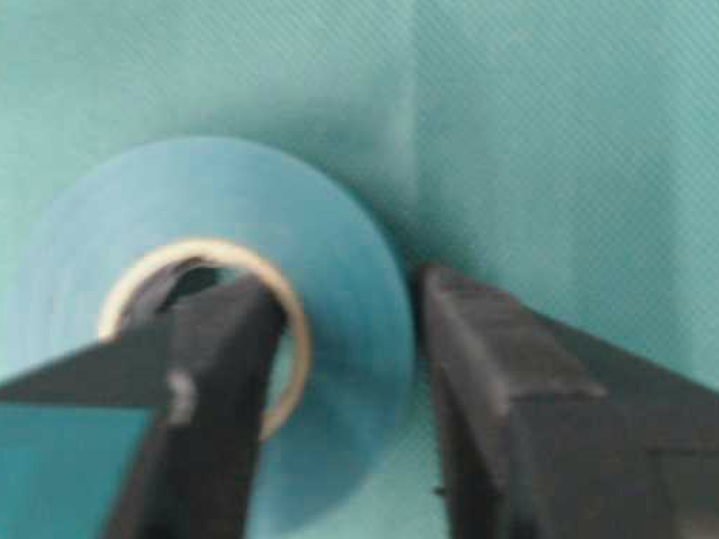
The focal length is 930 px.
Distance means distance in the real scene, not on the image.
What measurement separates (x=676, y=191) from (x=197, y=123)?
88 mm

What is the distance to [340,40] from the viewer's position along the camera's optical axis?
0.169 meters

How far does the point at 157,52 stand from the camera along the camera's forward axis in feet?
0.571

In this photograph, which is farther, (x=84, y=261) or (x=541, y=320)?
(x=84, y=261)

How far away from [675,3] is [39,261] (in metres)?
0.115

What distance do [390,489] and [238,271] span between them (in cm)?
4.9

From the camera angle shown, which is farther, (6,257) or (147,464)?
(6,257)

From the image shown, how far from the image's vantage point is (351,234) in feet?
0.455

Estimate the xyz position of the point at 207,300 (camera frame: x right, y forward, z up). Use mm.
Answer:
(-21, 129, -4)

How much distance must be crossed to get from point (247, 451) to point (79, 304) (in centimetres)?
3.5

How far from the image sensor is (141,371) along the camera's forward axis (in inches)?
3.88

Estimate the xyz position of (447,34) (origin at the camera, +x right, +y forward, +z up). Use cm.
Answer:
(1.6, 16.6, 4.2)

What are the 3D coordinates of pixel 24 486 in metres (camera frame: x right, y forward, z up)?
(-0.028, 0.078, -0.018)

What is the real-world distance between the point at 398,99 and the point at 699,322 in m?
0.067

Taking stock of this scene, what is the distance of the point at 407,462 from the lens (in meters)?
0.172

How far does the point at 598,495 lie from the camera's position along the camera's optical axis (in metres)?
0.078

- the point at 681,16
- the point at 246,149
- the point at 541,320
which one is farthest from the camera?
the point at 681,16

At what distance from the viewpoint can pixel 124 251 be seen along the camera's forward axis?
0.141 meters

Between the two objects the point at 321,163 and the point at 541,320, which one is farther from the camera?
the point at 321,163

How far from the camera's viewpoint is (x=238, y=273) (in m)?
0.166

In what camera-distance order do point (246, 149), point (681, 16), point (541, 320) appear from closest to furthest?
point (541, 320), point (246, 149), point (681, 16)

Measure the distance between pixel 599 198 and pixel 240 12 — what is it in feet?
0.243

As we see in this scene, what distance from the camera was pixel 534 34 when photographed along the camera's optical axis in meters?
0.164
